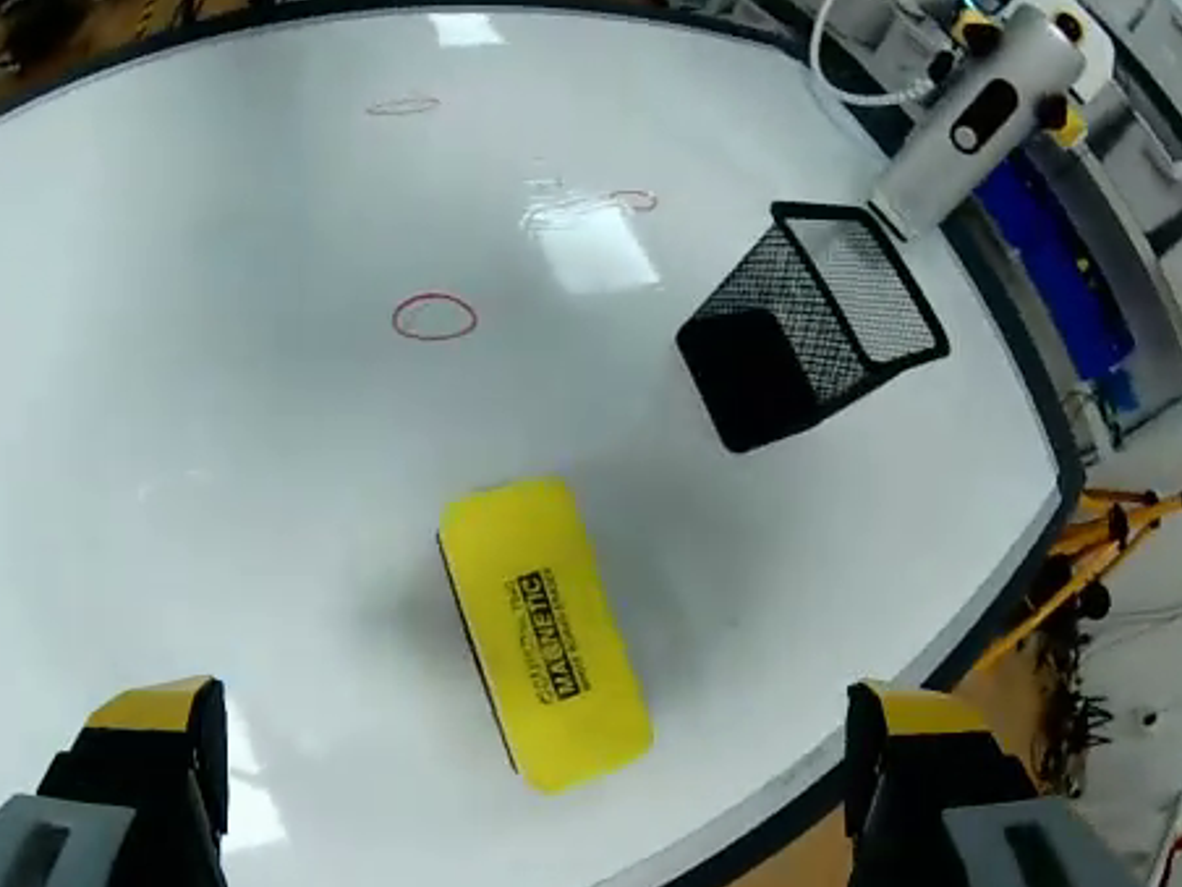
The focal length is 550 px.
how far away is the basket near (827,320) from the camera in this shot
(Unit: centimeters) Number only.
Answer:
17.9
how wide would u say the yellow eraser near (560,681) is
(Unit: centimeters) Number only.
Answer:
5.0
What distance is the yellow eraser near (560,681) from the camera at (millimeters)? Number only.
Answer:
176
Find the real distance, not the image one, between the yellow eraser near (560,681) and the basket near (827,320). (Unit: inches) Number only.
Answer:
6.3
